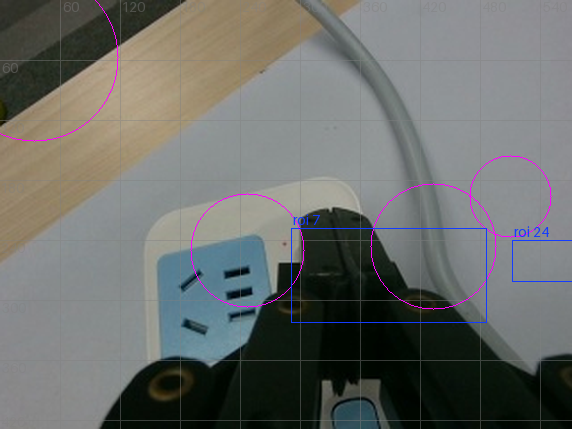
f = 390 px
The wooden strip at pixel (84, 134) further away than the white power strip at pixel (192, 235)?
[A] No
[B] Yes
[B]
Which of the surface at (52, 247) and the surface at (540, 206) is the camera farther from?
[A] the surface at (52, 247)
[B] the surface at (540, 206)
[A]
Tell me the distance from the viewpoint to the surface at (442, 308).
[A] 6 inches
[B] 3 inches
[B]
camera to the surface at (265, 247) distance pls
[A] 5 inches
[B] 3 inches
[A]
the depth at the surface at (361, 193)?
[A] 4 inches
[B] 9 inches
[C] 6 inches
[C]
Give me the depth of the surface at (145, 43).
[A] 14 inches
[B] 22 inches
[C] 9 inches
[C]
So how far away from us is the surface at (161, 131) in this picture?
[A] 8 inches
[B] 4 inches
[A]
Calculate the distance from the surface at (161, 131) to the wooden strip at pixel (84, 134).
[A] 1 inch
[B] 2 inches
[B]
